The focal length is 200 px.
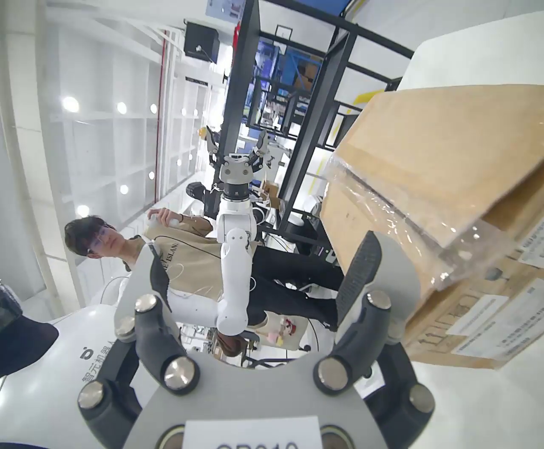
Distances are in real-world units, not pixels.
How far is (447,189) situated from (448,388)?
0.279 meters

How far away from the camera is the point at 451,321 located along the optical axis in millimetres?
165

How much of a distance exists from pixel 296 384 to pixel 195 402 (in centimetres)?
2.7

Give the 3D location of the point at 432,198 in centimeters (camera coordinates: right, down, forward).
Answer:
(14.3, -1.9, 17.7)

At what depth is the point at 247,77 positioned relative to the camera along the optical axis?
0.822 metres

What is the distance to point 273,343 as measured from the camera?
1282mm

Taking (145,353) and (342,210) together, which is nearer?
(145,353)

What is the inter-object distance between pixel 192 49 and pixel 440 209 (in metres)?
4.393

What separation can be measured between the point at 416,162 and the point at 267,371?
0.769 ft

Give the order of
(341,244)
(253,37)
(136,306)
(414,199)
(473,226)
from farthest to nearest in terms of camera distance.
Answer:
(253,37)
(341,244)
(414,199)
(473,226)
(136,306)

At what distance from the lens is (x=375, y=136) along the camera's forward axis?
0.302 meters

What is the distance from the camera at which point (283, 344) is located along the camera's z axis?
1278 millimetres

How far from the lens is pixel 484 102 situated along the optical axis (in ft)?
0.478

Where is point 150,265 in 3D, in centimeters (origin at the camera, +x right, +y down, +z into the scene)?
(-5.5, 2.1, 9.4)

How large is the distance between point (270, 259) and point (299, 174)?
1.415 feet

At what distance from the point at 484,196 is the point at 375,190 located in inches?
4.90

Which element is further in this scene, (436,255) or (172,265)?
(172,265)

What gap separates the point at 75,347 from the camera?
324 millimetres

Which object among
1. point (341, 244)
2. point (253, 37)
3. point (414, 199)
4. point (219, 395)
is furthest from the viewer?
point (253, 37)

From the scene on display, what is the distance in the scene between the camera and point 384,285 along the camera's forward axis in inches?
3.05

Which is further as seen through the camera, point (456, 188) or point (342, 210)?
point (342, 210)

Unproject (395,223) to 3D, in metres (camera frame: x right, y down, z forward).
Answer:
(0.133, 0.003, 0.215)

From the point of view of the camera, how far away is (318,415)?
0.050 meters
